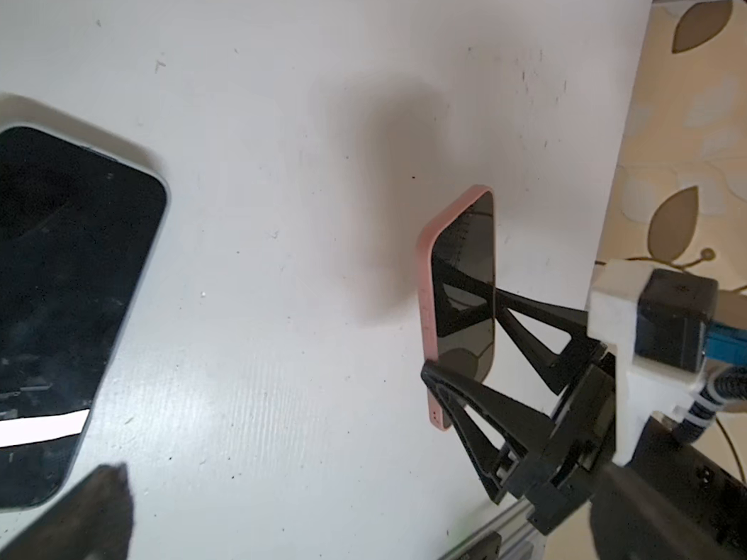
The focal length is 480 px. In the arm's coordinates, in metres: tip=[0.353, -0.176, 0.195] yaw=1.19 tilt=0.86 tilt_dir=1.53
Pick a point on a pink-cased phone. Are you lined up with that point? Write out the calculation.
Pink-cased phone: pixel (465, 254)
Spot straight below the gripper: (78, 289)
Gap right in the image ~ 0.189 m
Gap up in the image ~ -0.010 m, after correcting for the viewing angle (in raw pixels, the point is above the landing spot)
Image right, in the arm's axes = (cos(yaw), sin(yaw)) = (cos(1.19), sin(1.19)) = (0.372, 0.928)
Image up, in the arm's axes = (-sin(yaw), cos(yaw)) = (-0.928, 0.372)
Move = gap right * image right + gap up * image up = 0.189 * (0.372, 0.928) + (-0.010) * (-0.928, 0.372) = (0.080, 0.172) m
New position = tip + move = (0.353, -0.176) + (0.080, 0.172) = (0.433, -0.004) m
Distance to move = sqrt(0.080**2 + 0.172**2) = 0.190 m
Lined up (within 0.02 m)? 0.190 >= 0.02, so no
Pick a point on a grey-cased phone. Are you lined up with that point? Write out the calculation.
Grey-cased phone: pixel (8, 321)
Spot straight below the gripper: (78, 289)
Gap right in the image ~ -0.025 m
Gap up in the image ~ -0.007 m
Image right, in the arm's axes = (cos(yaw), sin(yaw)) = (cos(1.19), sin(1.19)) = (0.372, 0.928)
Image up, in the arm's axes = (-sin(yaw), cos(yaw)) = (-0.928, 0.372)
Move = gap right * image right + gap up * image up = -0.025 * (0.372, 0.928) + (-0.007) * (-0.928, 0.372) = (-0.003, -0.026) m
New position = tip + move = (0.353, -0.176) + (-0.003, -0.026) = (0.350, -0.202) m
Distance to move = sqrt((-0.003)**2 + (-0.026)**2) = 0.026 m
Lined up (within 0.02 m)? 0.026 >= 0.02, so no
